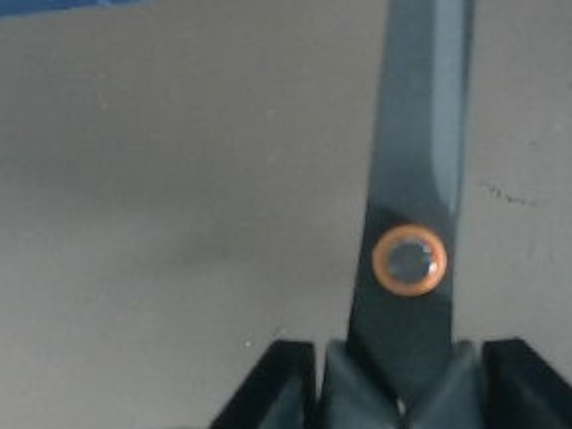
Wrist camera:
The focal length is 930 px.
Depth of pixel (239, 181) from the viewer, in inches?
Approximately 10in.
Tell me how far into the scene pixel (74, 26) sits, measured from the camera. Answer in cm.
Depth: 23cm.
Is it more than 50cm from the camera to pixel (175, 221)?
Nope.
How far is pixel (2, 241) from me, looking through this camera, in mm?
Estimated at 252mm.
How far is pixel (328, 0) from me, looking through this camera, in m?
Approximately 0.23m.
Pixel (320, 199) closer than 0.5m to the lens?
Yep.
